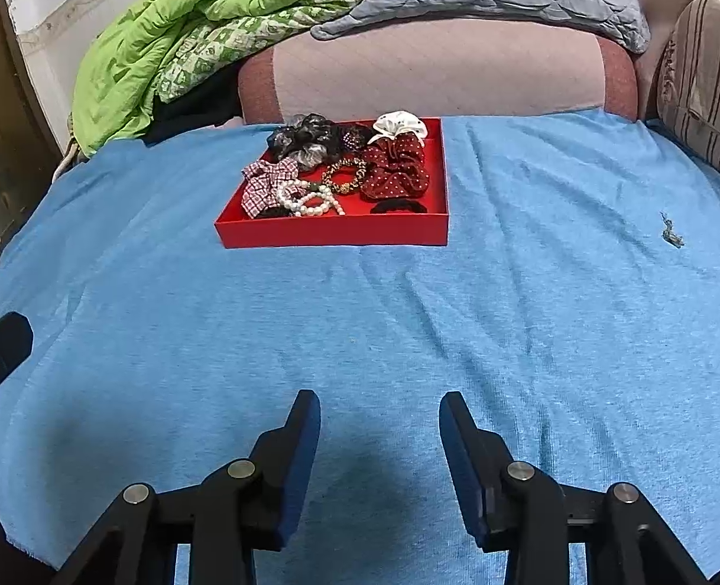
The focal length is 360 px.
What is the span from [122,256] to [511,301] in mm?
455

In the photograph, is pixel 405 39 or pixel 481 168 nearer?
pixel 481 168

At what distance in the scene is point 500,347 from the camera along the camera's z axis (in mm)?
247

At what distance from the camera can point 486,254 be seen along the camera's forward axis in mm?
318

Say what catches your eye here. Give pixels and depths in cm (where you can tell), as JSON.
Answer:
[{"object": "gold-and-dark beaded bracelet", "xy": [346, 176]}, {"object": "black-grey scrunchie", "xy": [302, 138], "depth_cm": 44.6}, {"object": "white scrunchie", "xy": [399, 126]}, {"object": "dark red dotted scrunchie", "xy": [396, 168], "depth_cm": 39.5}, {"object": "checked scrunchie", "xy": [266, 185], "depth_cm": 39.6}, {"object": "white pearl bracelet", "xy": [305, 203]}]

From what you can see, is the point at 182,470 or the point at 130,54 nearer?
the point at 182,470

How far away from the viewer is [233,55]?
22.44 inches

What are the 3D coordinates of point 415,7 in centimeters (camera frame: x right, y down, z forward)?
(8.8, -50.0, 48.7)

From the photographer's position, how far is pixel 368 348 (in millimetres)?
265

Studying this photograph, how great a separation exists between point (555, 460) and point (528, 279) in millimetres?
160

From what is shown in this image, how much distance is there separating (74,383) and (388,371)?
31.0 centimetres

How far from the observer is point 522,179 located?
1.285 feet

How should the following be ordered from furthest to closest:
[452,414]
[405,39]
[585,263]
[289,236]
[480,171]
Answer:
1. [405,39]
2. [480,171]
3. [289,236]
4. [585,263]
5. [452,414]

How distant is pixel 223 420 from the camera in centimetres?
23.6

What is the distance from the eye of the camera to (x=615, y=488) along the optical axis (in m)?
0.060

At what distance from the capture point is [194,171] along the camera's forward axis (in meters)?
0.539

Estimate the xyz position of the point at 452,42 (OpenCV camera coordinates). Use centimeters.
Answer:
(15.6, -44.4, 51.7)

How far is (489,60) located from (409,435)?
0.617m
